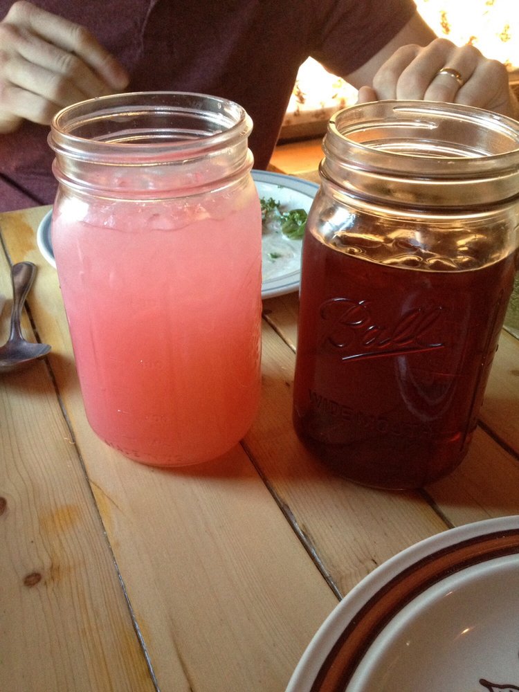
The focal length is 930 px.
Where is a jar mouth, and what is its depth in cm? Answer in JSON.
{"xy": [148, 127], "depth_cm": 46.1}
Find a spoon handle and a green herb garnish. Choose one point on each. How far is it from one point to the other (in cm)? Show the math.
Spoon handle: at (20, 292), depth ≈ 57.3 cm
Green herb garnish: at (284, 218), depth ≈ 65.8 cm
Difference across the image ≈ 17.4 cm
Depth difference = 65.8 - 57.3 = 8.5 cm
Straight-line distance = √(difference across the image² + depth difference²) = √(17.4² + 8.5²) = 19.4 cm
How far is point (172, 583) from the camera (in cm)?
40.9
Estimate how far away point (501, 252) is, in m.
0.403
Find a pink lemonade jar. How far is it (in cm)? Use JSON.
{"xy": [160, 269], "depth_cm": 41.1}
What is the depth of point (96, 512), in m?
0.437
